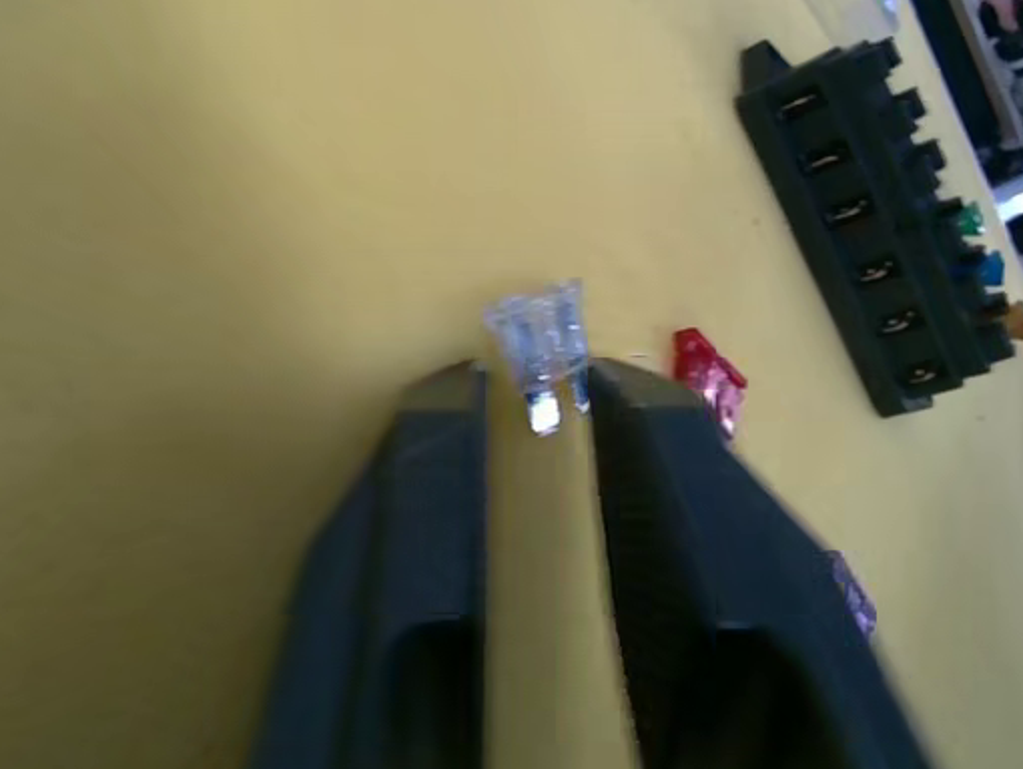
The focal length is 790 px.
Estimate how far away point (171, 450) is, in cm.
7.3
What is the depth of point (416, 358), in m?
0.10
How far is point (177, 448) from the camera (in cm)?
7.4
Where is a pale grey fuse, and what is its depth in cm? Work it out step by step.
Position in the image: (538, 340)
Opposite edges: (529, 293), (561, 416)
Size in pixels = sqrt((561 - 529)^2 + (416 - 293)^2) = 127 px
Actual size: about 1.7 cm
Distance from the camera = focal length * actual size / size in pixels = 790 * 1.7 / 127 = 10.6 cm
